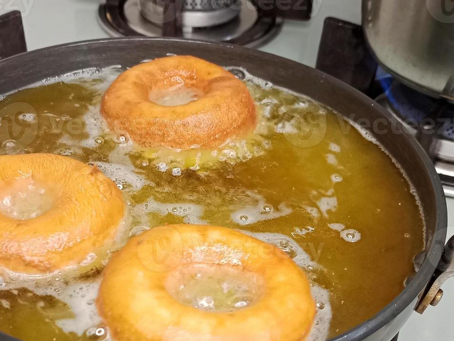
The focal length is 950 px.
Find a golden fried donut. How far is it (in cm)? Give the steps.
Location: (197, 315)
Edges: (100, 290), (314, 307)
Size in the image = √((314 − 100)² + (307 − 290)²) = 215 px
Actual size ≈ 9.2 cm
Depth = focal length × actual size ÷ size in the image = 950 × 9.2 ÷ 215 = 40.7 cm
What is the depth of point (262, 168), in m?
0.52
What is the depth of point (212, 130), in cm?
51.2
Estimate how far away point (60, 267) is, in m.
0.43
